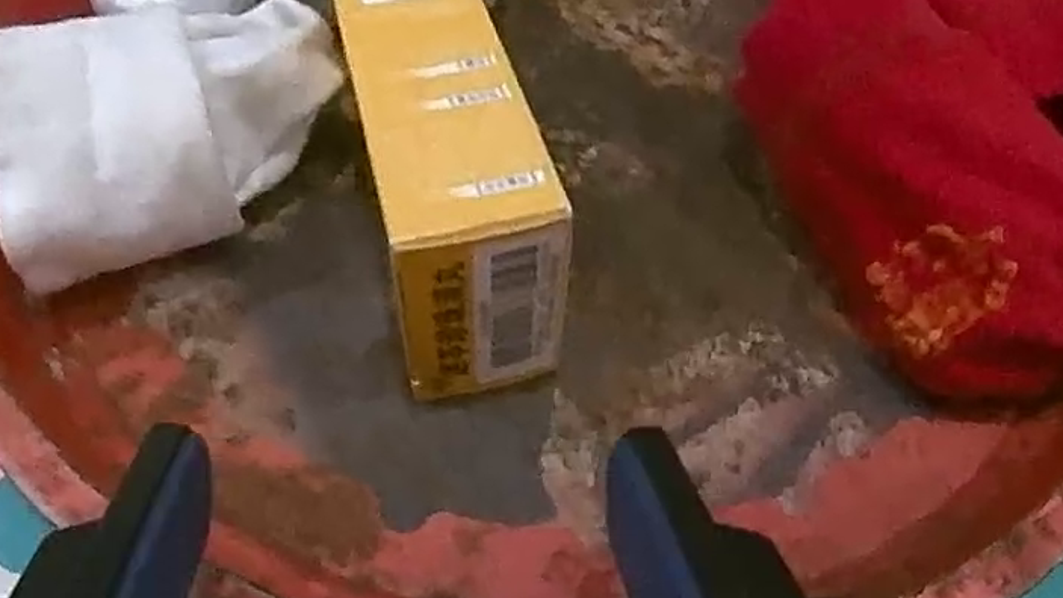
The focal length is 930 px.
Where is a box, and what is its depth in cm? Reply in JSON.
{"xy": [475, 205], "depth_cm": 15.2}
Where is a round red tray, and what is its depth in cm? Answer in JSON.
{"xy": [390, 547], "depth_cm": 16.5}
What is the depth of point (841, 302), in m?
0.191
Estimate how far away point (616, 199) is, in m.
0.218
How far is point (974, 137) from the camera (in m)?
0.161
